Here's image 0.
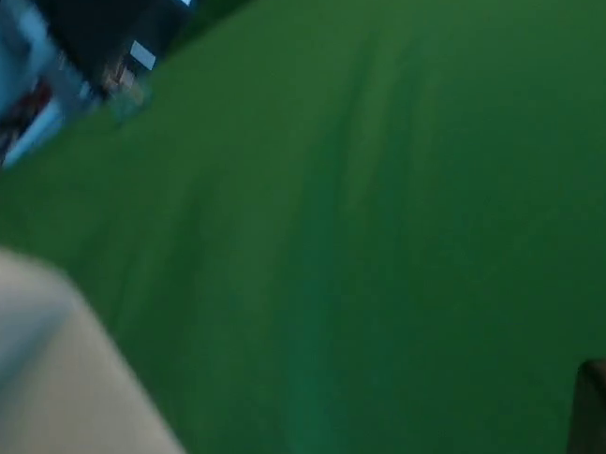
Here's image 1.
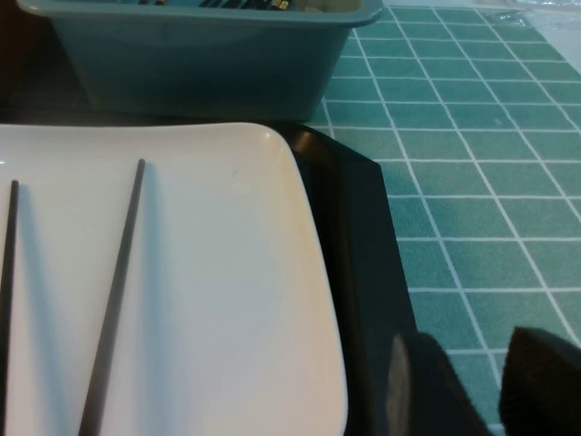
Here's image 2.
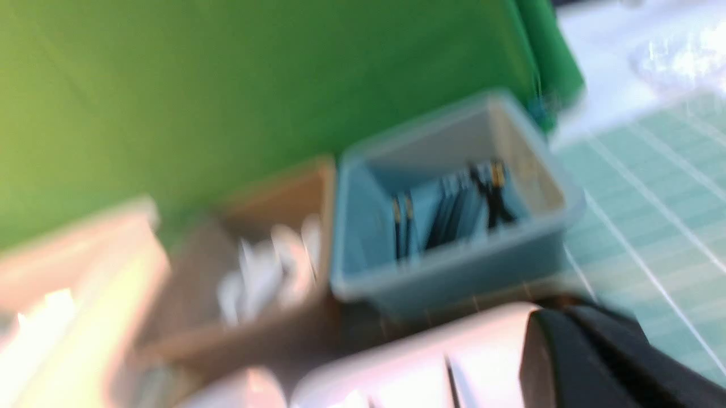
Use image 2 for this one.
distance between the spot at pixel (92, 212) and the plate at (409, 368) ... 51.9cm.
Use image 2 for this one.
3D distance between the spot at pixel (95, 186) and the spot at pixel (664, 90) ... 76.0cm.
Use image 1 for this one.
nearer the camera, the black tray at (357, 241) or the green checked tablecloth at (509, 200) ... The black tray.
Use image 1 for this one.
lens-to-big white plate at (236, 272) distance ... 28.7cm.
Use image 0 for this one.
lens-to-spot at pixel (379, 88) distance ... 66.5cm.
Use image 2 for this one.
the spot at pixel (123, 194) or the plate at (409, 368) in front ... The plate at (409, 368).
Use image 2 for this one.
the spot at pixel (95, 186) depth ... 69.7cm.
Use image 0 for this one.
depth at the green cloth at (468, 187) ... 66.8cm.
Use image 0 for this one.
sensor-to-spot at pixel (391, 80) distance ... 66.8cm.
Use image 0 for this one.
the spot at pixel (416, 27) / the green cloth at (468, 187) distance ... 13.6cm.
